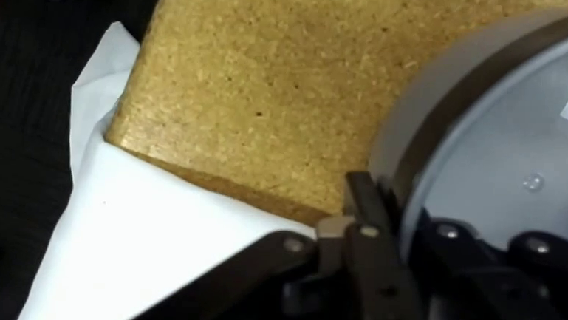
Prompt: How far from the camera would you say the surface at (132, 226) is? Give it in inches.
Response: 8.4 in.

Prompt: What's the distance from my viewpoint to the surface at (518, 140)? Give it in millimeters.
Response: 186 mm.

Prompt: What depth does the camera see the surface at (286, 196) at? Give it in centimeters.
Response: 21.7 cm.

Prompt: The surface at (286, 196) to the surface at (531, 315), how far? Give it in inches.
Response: 5.2 in.

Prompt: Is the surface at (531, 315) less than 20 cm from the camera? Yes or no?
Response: Yes.

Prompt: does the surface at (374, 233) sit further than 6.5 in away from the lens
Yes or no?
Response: No.

